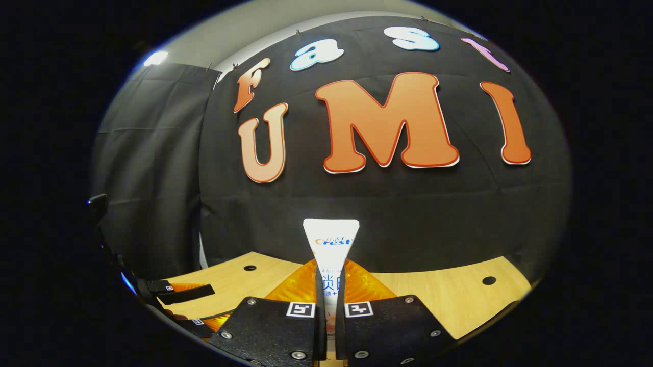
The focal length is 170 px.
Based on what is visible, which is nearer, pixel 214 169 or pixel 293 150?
pixel 293 150

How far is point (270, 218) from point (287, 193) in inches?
6.13

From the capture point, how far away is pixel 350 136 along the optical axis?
0.373 metres

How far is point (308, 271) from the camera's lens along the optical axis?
0.113 m

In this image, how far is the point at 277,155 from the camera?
1.604 feet

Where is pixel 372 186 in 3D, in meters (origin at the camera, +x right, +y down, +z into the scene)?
(0.105, -0.004, 0.379)

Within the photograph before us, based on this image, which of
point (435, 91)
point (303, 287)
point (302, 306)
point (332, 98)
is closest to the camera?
point (302, 306)

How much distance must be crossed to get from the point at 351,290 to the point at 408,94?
1.372ft

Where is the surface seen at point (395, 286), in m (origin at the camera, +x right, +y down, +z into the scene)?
(0.190, 0.320, 0.355)

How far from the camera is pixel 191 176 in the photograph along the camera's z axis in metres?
0.571

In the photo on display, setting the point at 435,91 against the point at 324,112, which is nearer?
the point at 435,91

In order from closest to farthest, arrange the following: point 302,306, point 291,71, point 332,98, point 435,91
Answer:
point 302,306, point 435,91, point 332,98, point 291,71

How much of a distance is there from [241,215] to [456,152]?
2.640 feet

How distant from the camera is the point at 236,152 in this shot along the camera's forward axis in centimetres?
61.8

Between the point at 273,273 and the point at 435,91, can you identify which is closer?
the point at 435,91

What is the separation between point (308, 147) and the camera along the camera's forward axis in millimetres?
433

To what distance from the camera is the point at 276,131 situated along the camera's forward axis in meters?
0.477

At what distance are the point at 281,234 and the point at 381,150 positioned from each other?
1.520 ft

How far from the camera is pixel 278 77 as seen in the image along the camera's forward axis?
470 mm

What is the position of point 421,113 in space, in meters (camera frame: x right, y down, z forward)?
(0.207, -0.187, 0.284)

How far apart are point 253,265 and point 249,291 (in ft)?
0.612

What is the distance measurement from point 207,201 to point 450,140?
932mm

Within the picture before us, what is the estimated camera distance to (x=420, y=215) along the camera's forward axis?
34.6 cm
